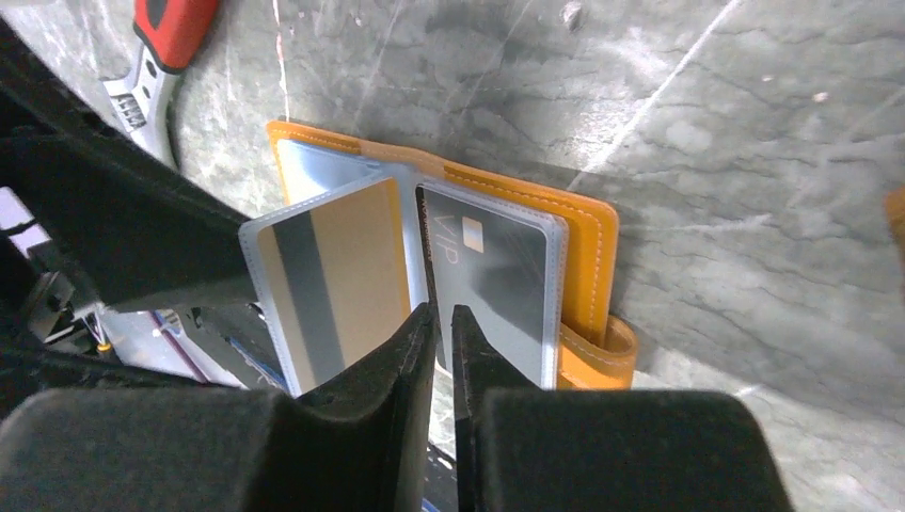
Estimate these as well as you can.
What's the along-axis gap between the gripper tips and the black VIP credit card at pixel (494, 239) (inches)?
0.5 in
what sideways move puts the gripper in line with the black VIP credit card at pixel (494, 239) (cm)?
Right 1.6 cm
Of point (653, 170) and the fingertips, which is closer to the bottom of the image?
The fingertips
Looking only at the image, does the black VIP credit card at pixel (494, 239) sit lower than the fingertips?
No
